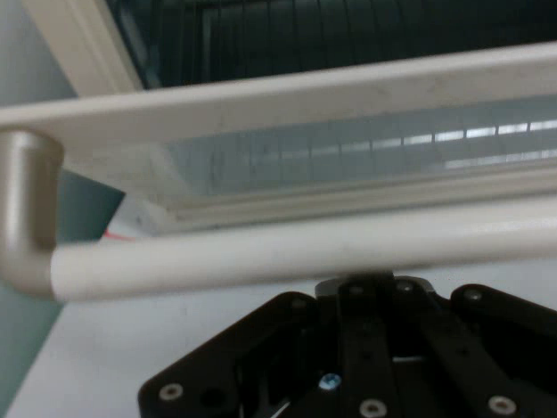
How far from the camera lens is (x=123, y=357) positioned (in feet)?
1.254

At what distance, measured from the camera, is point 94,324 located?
1.306 feet

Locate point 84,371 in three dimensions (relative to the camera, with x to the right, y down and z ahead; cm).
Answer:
(-13.6, 11.4, 38.0)

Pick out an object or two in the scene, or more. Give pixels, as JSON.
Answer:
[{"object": "handle bar", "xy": [306, 248]}]

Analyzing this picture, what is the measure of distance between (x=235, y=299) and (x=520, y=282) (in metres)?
0.202

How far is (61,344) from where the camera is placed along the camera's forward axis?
393 millimetres

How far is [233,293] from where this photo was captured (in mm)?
401

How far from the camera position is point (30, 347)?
17.93 inches

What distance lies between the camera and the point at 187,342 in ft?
1.259

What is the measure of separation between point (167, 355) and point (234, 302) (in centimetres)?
5.9

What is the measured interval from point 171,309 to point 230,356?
292mm

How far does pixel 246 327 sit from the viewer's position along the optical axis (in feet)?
0.425

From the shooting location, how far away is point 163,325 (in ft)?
1.288

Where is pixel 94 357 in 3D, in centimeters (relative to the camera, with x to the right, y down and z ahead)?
(-13.0, 10.5, 38.5)
